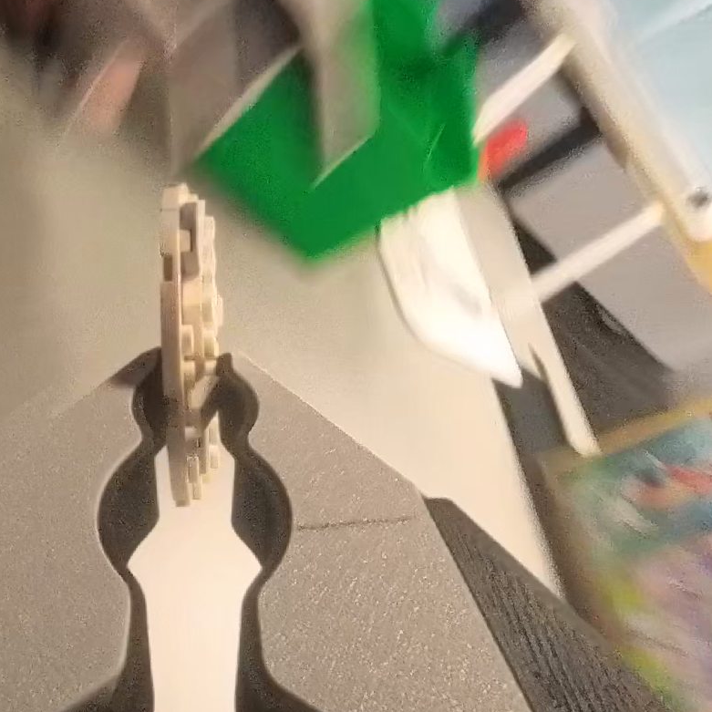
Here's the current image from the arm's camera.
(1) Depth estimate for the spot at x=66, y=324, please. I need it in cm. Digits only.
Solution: 25.0
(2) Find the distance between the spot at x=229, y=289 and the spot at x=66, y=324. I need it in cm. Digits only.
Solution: 11.0
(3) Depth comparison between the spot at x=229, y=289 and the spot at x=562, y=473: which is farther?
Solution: spot at x=562, y=473
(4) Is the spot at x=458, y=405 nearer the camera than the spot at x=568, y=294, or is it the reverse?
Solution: spot at x=458, y=405
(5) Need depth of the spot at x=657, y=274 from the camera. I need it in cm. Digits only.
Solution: 477.4
